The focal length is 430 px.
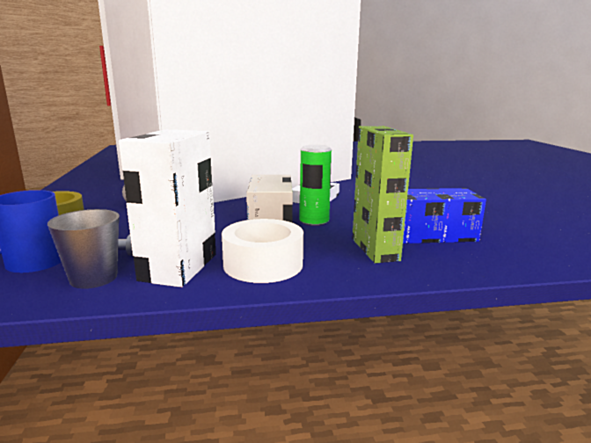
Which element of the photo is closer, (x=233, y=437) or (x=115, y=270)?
(x=115, y=270)

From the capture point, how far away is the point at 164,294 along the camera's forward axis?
51.2cm

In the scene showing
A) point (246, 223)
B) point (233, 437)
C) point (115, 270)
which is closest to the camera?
point (115, 270)

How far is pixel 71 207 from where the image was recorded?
0.700 metres

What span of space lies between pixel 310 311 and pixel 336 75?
639 mm

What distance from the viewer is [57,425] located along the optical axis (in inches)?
45.92

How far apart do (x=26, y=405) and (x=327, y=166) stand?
115.7cm

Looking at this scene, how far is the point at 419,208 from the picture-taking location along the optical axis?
65.3cm

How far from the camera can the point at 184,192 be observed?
20.11 inches

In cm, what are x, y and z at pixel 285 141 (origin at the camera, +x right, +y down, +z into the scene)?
(-2.2, -17.3, 93.3)

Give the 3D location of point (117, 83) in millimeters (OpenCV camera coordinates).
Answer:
(-389, -300, 938)

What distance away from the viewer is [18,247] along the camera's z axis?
0.550 meters

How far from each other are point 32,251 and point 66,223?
0.067 metres

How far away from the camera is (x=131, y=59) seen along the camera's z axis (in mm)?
827

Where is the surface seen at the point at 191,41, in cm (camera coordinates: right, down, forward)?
(-18.4, -31.8, 75.8)

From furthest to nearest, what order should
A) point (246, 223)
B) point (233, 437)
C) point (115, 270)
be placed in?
1. point (233, 437)
2. point (246, 223)
3. point (115, 270)

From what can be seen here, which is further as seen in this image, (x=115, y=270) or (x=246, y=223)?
(x=246, y=223)

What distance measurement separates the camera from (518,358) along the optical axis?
145.9cm

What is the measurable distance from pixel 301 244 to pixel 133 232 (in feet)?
0.687

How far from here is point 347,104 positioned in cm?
100.7

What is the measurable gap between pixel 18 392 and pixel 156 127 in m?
1.026

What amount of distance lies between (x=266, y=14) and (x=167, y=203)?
0.513 meters
